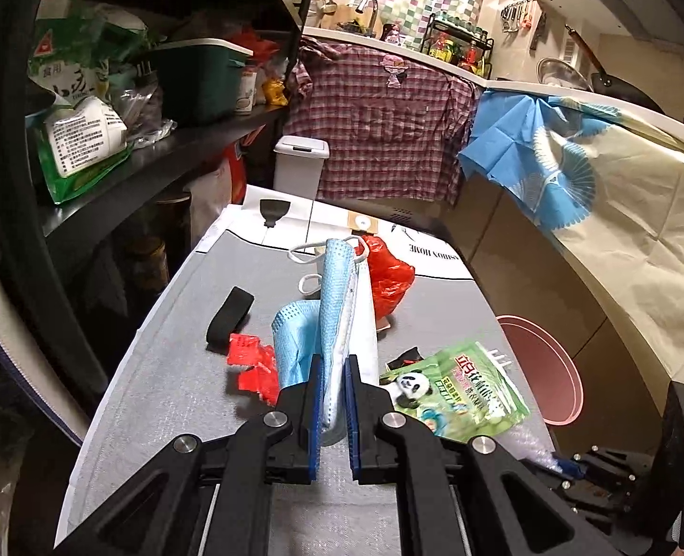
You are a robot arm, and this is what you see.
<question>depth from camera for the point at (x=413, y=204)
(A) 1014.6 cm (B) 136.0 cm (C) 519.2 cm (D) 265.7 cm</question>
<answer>B</answer>
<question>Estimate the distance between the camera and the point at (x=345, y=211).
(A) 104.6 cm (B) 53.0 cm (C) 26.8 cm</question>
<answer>B</answer>
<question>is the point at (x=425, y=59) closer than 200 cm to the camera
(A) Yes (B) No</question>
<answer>A</answer>
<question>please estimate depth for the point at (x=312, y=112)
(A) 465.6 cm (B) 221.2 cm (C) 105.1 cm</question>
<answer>C</answer>
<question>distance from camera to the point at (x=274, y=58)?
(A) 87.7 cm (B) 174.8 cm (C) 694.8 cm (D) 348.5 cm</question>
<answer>A</answer>
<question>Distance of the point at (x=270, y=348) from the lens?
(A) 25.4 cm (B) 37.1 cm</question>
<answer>A</answer>
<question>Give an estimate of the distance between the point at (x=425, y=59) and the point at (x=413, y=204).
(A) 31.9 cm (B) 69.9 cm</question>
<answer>B</answer>
